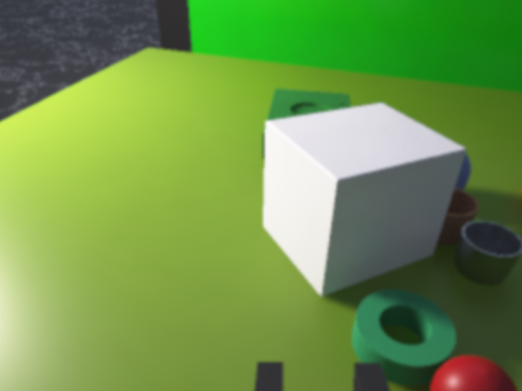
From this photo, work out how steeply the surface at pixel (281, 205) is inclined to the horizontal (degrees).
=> 90 deg
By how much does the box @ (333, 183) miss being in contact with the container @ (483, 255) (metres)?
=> 0.015 metres
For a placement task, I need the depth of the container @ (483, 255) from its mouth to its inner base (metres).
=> 0.027 metres
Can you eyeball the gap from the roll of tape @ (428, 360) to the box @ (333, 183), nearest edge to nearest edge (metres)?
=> 0.027 metres
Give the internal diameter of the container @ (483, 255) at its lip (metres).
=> 0.041 metres
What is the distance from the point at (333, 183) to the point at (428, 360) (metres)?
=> 0.114 metres
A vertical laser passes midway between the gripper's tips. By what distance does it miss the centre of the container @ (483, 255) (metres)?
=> 0.235 metres
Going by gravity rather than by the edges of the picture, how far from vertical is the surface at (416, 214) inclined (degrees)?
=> 0 deg
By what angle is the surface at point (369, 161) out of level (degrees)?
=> 0 deg
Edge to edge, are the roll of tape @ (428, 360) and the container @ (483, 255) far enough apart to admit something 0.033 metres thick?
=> yes
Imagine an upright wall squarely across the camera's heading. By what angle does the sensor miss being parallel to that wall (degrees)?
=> 32 deg
